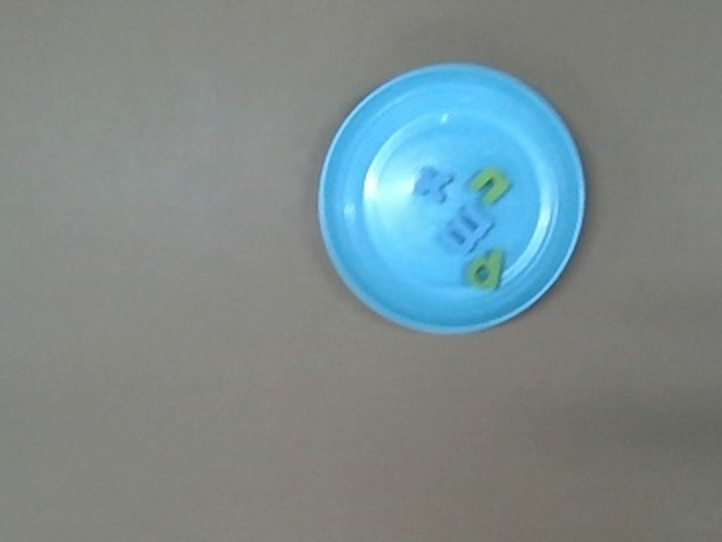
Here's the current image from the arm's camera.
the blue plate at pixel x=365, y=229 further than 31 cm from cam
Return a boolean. true
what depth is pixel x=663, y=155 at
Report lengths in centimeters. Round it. The distance from the camera to pixel x=663, y=155 is 59 cm.
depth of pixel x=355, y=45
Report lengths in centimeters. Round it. The distance from the camera to pixel x=355, y=45 is 62 cm.
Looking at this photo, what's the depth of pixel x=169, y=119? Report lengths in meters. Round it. The depth of pixel x=169, y=119 is 0.64 m.
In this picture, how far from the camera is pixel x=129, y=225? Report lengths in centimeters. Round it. In this image, the depth of pixel x=129, y=225 is roughly 65 cm.
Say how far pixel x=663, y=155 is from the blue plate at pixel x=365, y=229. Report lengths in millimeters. As the crow flies, pixel x=663, y=155 to the blue plate at pixel x=365, y=229 is 234 mm.
